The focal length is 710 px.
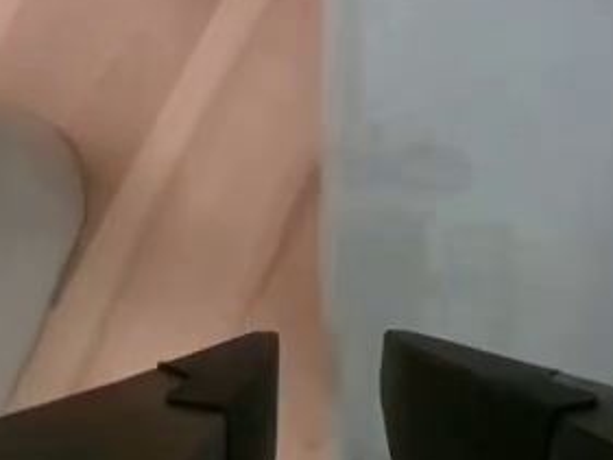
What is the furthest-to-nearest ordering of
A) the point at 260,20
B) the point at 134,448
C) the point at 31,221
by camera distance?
the point at 260,20, the point at 31,221, the point at 134,448

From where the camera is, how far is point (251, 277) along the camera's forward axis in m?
0.190

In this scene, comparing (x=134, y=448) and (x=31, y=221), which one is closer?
(x=134, y=448)

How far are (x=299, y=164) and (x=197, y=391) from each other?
0.125 m

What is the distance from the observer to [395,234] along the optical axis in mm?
189

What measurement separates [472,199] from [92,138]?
10.2 centimetres

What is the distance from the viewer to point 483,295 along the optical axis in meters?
0.189

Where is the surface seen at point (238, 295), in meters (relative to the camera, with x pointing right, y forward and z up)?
(-0.018, 0.190, -0.018)

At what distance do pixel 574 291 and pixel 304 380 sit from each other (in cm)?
7.5

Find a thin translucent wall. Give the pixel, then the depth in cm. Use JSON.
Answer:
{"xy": [590, 173], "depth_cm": 18.8}

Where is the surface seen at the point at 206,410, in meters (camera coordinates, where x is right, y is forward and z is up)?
(-0.009, 0.063, -0.016)

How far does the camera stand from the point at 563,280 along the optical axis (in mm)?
189

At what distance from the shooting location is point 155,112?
0.188 metres

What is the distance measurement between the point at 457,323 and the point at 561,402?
0.418 feet

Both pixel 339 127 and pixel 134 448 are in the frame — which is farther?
pixel 339 127

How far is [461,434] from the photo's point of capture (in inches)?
3.08

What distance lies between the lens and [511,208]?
7.41 inches

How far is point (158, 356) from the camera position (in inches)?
7.49
